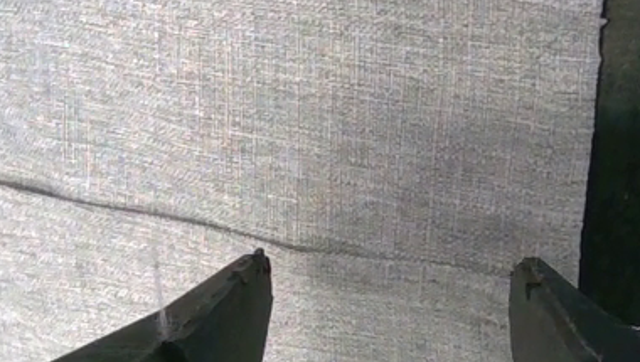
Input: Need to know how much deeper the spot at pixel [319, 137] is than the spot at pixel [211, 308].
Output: Around 58 millimeters
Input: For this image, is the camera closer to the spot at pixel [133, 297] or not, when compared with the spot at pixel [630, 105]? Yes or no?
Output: No
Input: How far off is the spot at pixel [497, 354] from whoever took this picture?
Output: Around 166 millimeters
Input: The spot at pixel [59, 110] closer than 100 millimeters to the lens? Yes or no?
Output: No
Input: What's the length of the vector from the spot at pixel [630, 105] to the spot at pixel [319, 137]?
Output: Around 70 millimeters
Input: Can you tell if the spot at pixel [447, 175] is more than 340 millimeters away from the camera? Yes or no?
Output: No
